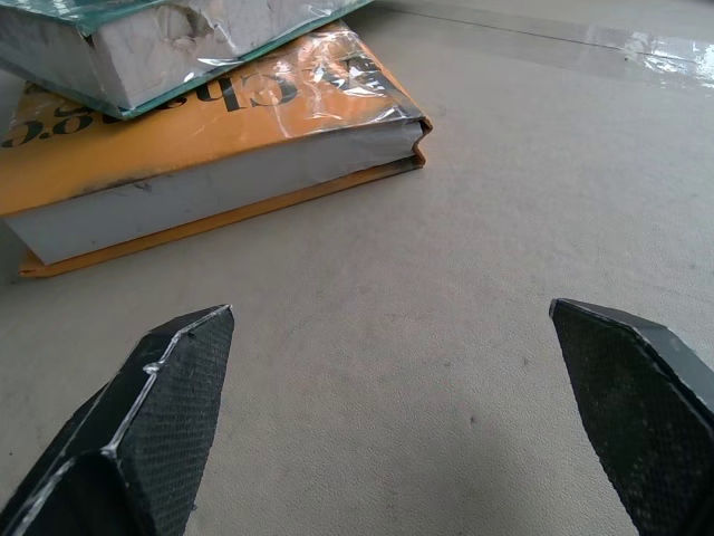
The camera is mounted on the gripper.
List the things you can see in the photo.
There are two thick books, one on top of the other, two black gripper fingers, a pale surface and some shiny clear tape.

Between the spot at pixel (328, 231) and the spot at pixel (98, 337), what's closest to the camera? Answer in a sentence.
From the camera's viewpoint, the closer of the spot at pixel (328, 231) and the spot at pixel (98, 337) is the spot at pixel (98, 337).

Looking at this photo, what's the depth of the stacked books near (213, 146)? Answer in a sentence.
The stacked books near (213, 146) appears at a camera distance of 0.159 meters.

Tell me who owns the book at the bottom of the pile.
I can't tell from the photo who owns that book.

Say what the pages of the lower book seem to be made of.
They seem to be made of paper.

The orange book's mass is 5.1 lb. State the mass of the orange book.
5.1 lb

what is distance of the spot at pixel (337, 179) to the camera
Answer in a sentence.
The spot at pixel (337, 179) is at a depth of 0.174 meters.

